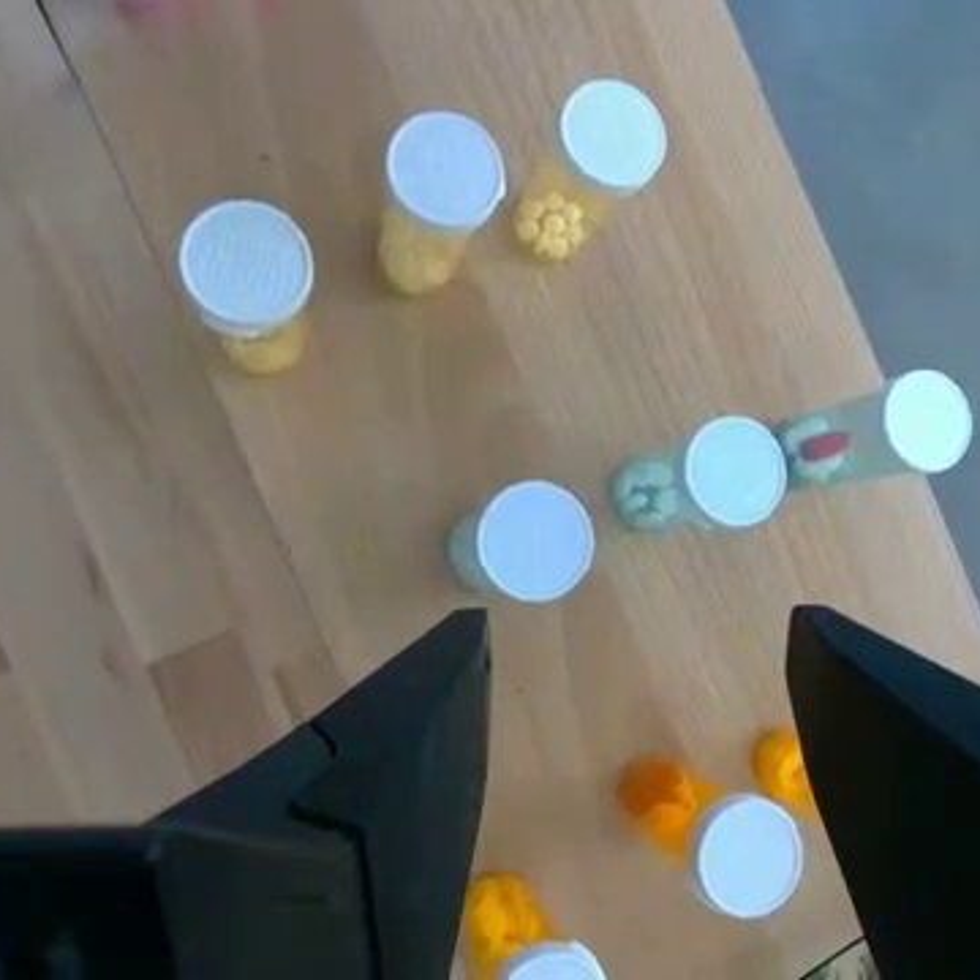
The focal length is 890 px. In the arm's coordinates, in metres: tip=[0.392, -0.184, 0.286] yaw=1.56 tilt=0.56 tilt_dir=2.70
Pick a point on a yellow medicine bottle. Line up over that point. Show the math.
Yellow medicine bottle: pixel (602, 164)
Spot straight below the gripper: (473, 627)
Error right in the image ≈ 0.016 m
Error up in the image ≈ 0.105 m
Image right, in the arm's axes = (cos(yaw), sin(yaw)) = (cos(1.56), sin(1.56)) = (0.011, 1.000)
Image up, in the arm's axes = (-sin(yaw), cos(yaw)) = (-1.000, 0.011)
Move = error right · image right + error up · image up = 0.016 · (0.011, 1.000) + 0.105 · (-1.000, 0.011) = (-0.105, 0.017) m
Target = tip + move = (0.392, -0.184) + (-0.105, 0.017) = (0.287, -0.167) m
Length of the move = √((-0.105)² + 0.017²) = 0.106 m
Already lined up (within 0.02 m)? 0.106 ≥ 0.02, so no
